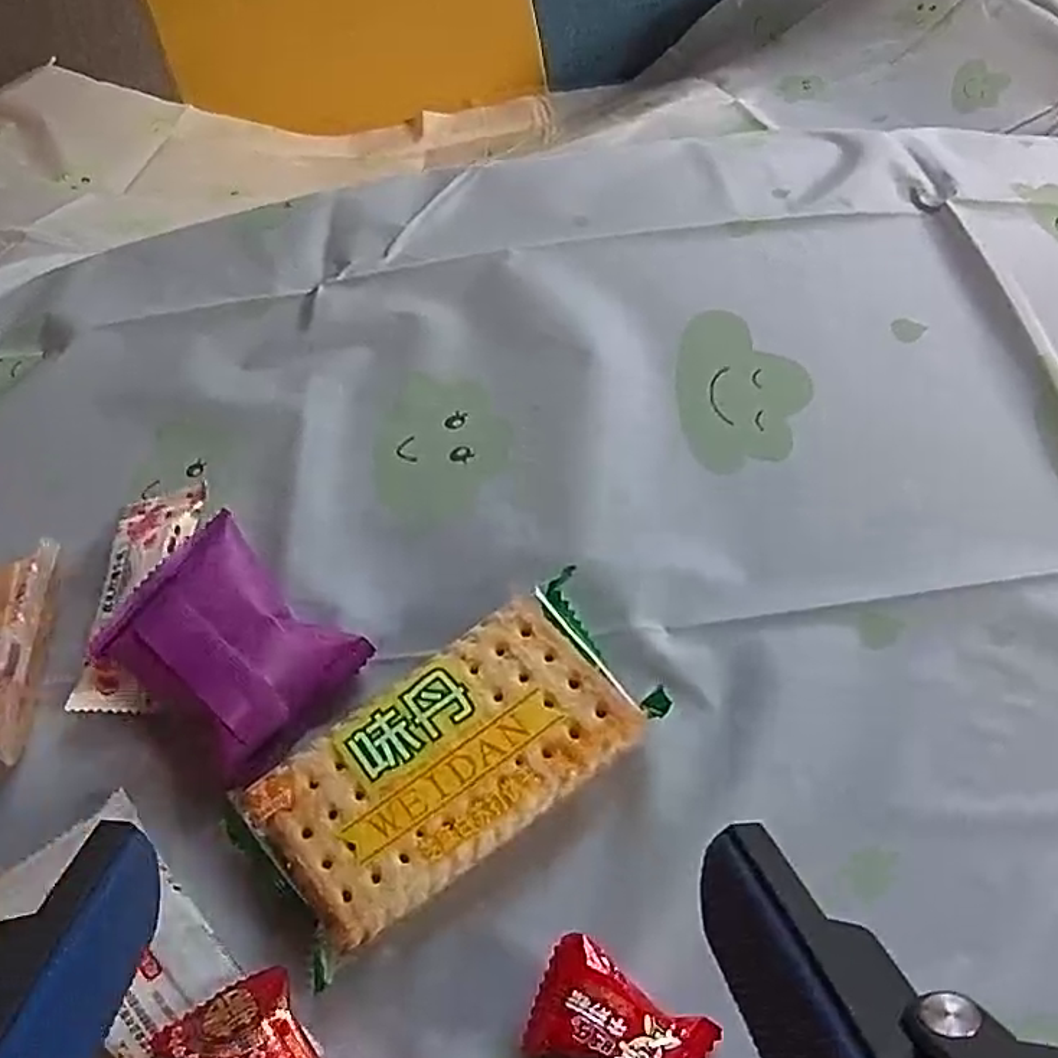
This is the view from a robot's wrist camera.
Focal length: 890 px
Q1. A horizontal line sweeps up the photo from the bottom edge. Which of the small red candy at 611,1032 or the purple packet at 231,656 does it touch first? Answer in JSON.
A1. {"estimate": "the small red candy"}

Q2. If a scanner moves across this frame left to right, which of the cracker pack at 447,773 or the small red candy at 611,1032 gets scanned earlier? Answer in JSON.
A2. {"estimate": "the cracker pack"}

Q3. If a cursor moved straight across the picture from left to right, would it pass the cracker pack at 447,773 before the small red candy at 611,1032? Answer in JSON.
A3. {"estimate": "yes"}

